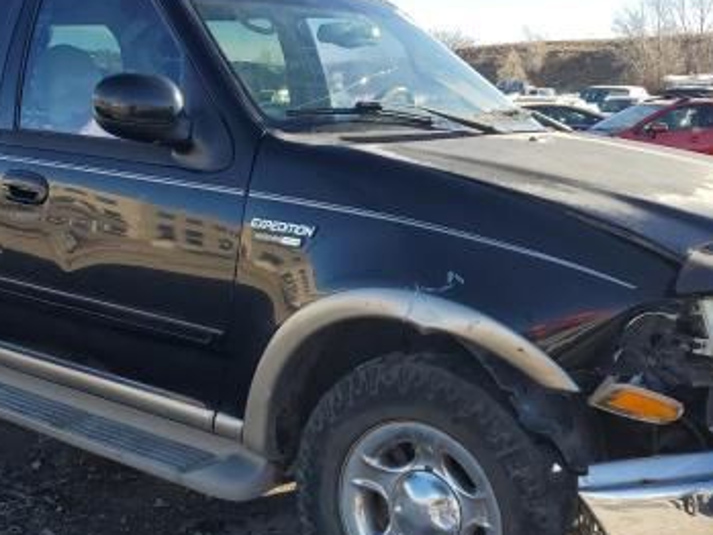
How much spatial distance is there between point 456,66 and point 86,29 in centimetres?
154

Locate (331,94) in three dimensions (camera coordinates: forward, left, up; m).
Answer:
(3.69, 0.09, 0.61)

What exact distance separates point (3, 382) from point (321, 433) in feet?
5.36

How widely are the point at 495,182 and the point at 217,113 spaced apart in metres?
0.97

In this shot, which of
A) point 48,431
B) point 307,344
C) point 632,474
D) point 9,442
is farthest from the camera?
point 9,442

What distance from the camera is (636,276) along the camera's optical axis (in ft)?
8.37

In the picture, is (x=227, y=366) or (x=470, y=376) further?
(x=227, y=366)

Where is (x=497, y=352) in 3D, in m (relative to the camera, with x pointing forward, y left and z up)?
(2.67, -0.36, -0.22)

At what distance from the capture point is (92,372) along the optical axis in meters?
3.71

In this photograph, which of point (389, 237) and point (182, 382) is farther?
point (182, 382)

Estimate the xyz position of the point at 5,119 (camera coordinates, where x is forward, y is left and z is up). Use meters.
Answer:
(3.92, 1.33, 0.56)

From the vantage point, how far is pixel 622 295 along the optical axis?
255 centimetres

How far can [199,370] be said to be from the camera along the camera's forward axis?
3.37 metres

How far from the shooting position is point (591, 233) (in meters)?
2.65

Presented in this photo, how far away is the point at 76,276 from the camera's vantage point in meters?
3.63

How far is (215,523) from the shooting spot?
12.8ft

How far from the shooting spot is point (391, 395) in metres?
2.87

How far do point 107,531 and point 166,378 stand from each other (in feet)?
2.41

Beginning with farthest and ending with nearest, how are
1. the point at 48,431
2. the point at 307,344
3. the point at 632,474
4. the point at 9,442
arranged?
the point at 9,442 → the point at 48,431 → the point at 307,344 → the point at 632,474

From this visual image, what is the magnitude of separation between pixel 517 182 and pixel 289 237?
2.22 ft

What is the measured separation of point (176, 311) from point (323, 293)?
2.06ft

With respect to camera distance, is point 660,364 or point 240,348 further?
point 240,348

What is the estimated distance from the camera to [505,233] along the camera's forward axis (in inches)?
107
